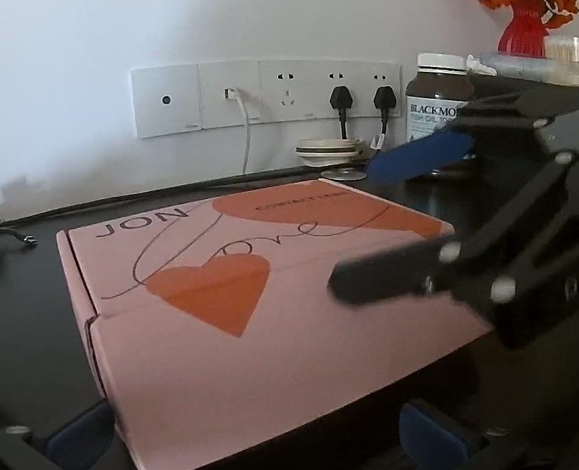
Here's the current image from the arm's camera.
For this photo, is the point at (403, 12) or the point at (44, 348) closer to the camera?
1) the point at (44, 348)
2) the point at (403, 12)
1) the point at (44, 348)
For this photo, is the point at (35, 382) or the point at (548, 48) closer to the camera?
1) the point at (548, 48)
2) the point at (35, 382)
2) the point at (35, 382)
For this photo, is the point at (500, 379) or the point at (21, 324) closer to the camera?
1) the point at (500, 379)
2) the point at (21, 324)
1) the point at (500, 379)
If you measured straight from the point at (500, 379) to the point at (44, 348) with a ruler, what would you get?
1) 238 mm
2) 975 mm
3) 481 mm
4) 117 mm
1) 238 mm
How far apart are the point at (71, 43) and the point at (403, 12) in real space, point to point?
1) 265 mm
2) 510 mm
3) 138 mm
2) 510 mm
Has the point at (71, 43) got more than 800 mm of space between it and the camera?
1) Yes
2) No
2) No
